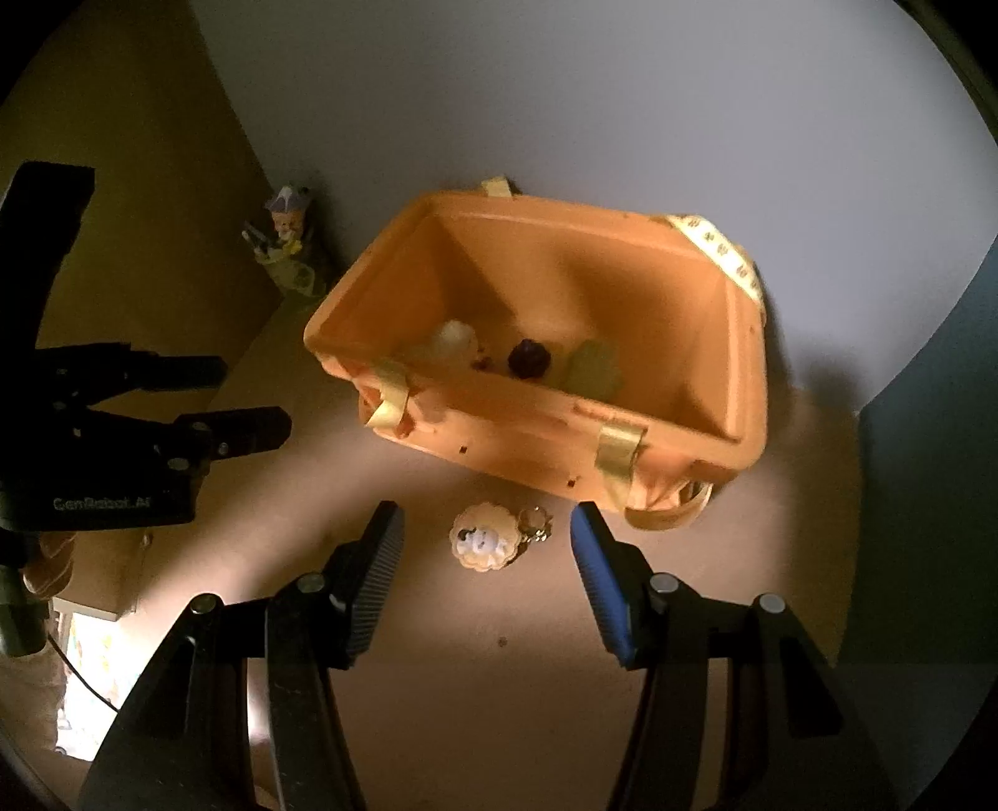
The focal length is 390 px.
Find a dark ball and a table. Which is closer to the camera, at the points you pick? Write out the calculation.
Dark ball: pixel (530, 359), depth ≈ 34.7 cm
Table: pixel (499, 718), depth ≈ 22.2 cm
Compare the depths: 22.2 < 34.7
Closer to the camera: table
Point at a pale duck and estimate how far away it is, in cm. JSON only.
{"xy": [453, 342], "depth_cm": 31.5}
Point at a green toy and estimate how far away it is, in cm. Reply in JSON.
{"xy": [592, 369], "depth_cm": 31.5}
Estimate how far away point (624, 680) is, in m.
0.224
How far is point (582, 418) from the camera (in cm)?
18.0
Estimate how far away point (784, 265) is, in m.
0.227
